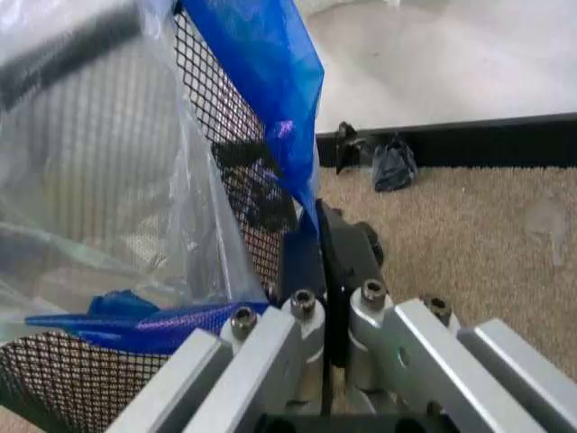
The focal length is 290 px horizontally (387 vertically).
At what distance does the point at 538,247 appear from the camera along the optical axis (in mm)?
294

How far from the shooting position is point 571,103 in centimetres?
31.3

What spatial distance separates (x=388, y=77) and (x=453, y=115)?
0.09 meters

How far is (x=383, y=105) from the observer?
42.7cm

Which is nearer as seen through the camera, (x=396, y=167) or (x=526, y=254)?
(x=526, y=254)

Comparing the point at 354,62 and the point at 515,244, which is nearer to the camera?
the point at 515,244

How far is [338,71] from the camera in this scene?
0.44 m

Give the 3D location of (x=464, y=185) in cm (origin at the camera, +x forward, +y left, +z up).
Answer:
(38.2, -23.5, 3.4)

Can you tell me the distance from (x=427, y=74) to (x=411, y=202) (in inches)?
4.95

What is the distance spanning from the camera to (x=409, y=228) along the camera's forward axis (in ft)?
1.22

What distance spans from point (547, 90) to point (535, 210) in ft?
0.33

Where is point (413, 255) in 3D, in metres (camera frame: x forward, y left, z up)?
(0.346, -0.151, -0.032)

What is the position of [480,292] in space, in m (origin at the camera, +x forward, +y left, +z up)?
(0.287, -0.194, -0.054)

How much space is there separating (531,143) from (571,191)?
55 millimetres

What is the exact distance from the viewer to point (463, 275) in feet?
1.00

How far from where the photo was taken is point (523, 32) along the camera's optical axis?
1.000 ft

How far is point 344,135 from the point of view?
46.7 cm

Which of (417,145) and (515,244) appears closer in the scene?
(515,244)

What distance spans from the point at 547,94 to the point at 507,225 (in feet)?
0.38

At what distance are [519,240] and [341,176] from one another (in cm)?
25.6

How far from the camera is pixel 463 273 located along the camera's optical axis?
307 mm
